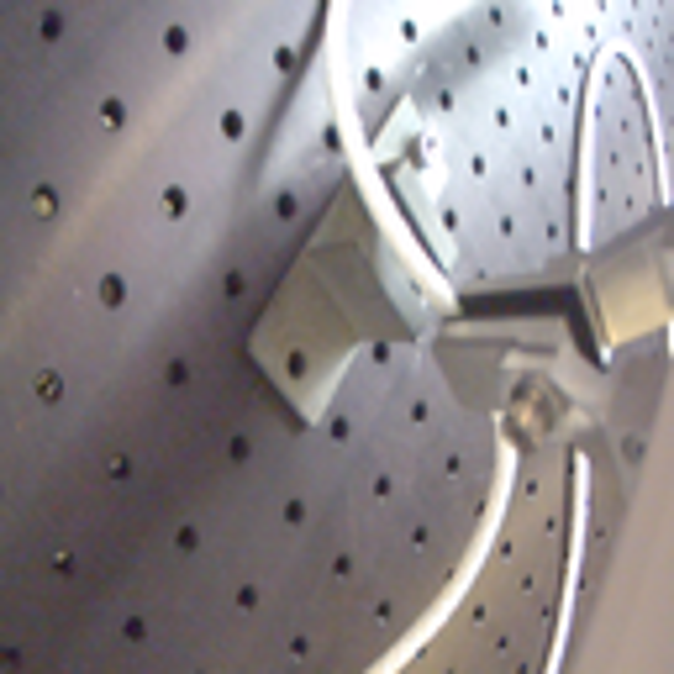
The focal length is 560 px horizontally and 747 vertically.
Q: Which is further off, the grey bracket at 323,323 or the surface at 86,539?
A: grey bracket at 323,323
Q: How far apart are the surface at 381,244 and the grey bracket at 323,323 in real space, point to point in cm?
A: 2.9
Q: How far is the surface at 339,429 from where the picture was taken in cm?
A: 17.8
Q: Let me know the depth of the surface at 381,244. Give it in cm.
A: 14.4
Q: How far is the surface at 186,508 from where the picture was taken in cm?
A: 14.4
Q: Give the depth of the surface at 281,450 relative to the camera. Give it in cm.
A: 16.1
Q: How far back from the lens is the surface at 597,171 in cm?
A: 26.3
